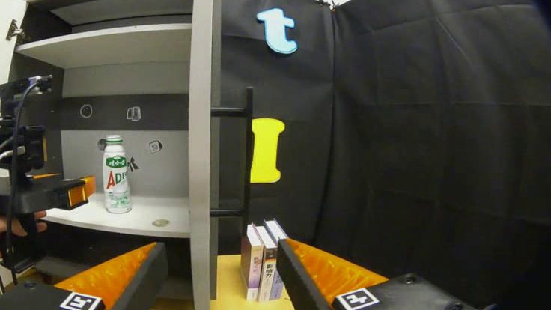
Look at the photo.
Please tell me whether the bottle near (116, 174) or pixel (395, 189) is farther from the camera.
Pixel (395, 189)

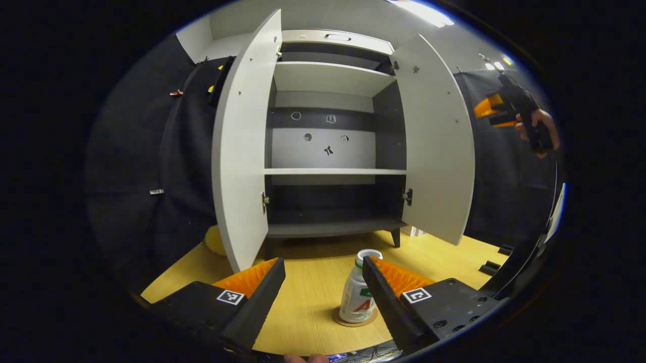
Please tell me whether the cabinet near (333, 151) or the worktop near (313, 297) is farther from the camera.
The cabinet

